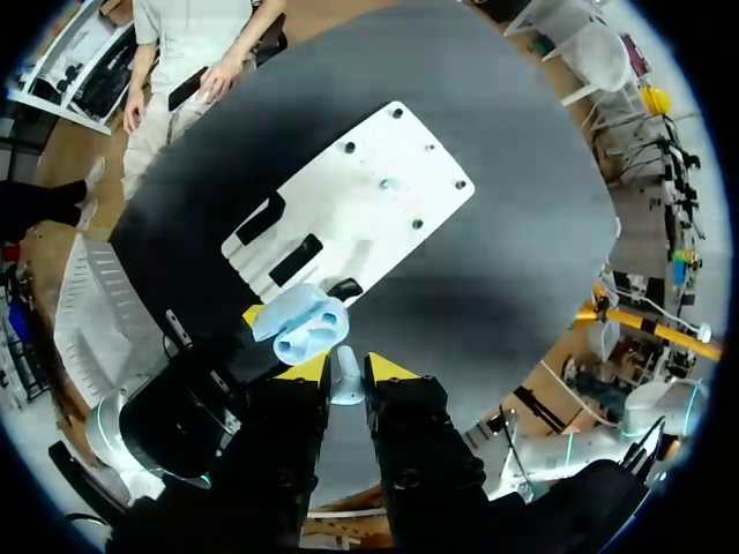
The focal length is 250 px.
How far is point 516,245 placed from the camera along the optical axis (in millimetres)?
303

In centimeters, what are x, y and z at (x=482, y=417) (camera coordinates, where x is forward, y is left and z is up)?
(33.3, -22.2, -26.2)

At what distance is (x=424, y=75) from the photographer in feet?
0.877

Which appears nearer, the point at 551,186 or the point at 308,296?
the point at 308,296

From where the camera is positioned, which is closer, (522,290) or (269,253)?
(269,253)

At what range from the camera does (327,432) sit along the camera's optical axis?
312 mm

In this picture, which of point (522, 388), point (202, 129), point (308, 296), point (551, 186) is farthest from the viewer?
point (522, 388)

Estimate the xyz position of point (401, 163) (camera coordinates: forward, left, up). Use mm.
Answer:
(273, -54, 128)

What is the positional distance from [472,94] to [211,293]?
47.9 cm

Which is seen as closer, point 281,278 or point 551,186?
point 281,278

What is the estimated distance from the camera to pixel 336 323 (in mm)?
135

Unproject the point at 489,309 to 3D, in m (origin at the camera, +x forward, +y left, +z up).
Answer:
(0.309, -0.189, -0.058)

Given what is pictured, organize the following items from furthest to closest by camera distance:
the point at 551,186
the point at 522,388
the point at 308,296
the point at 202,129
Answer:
1. the point at 522,388
2. the point at 551,186
3. the point at 202,129
4. the point at 308,296

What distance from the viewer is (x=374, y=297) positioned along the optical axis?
0.294 m

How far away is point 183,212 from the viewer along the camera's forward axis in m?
0.266

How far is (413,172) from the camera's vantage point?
0.903 feet

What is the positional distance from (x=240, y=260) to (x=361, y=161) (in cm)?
18.7

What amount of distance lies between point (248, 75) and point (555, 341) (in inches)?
27.03

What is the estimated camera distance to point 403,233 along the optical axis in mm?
283

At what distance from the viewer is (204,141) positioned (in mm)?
258

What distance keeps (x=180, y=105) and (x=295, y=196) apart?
22.39 inches

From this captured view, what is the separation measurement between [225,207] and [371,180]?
0.184 meters

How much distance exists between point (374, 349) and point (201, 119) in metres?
0.410
